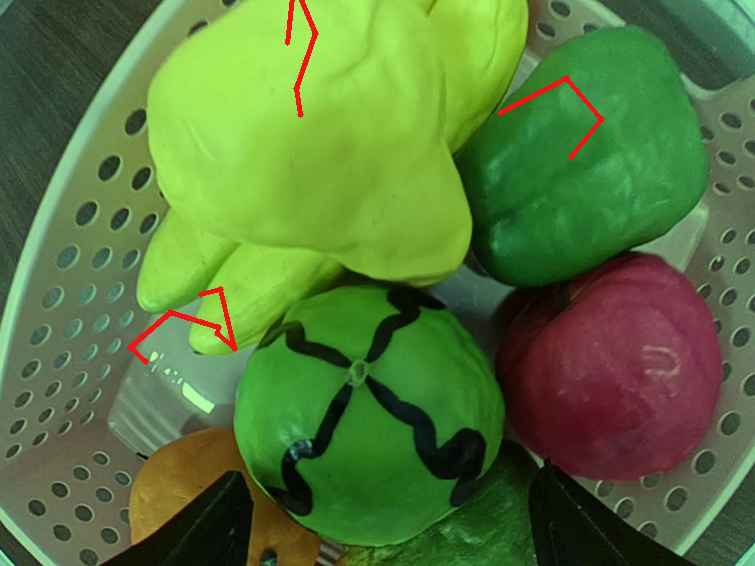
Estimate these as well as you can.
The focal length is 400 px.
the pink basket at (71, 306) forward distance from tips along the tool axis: 3.0 centimeters
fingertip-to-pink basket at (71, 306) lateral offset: left 10.5 centimeters
